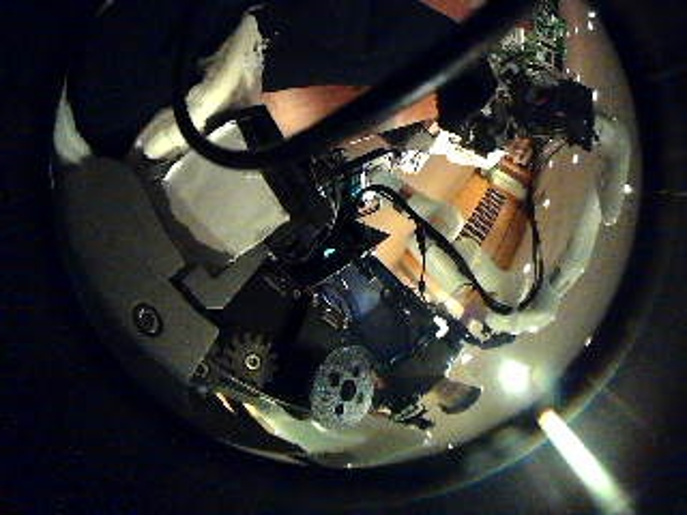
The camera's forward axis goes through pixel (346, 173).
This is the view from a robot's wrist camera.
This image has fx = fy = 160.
The point at (x=385, y=254) vs the point at (x=366, y=74): is the first one nearer the camera?
Answer:
No.
I need the actual distance from the point at (x=376, y=166) to the point at (x=316, y=99), not the on-screen one. Measure in inches.
Answer:
12.6 inches.
From this vantage point, how far off is the point at (x=381, y=267), in inches?
Answer:
30.3 inches.
camera distance: the point at (x=316, y=99) less than the point at (x=361, y=172)?
Answer:
Yes.
Find the distance between the point at (x=421, y=114) and the camera. Measure in inches.
Answer:
18.7 inches.
What's the distance to the point at (x=376, y=166) from the camera position, in inches?
Answer:
21.0 inches.
How far do you reckon the point at (x=381, y=267) is from the point at (x=361, y=172), in inches?
Answer:
22.6 inches.
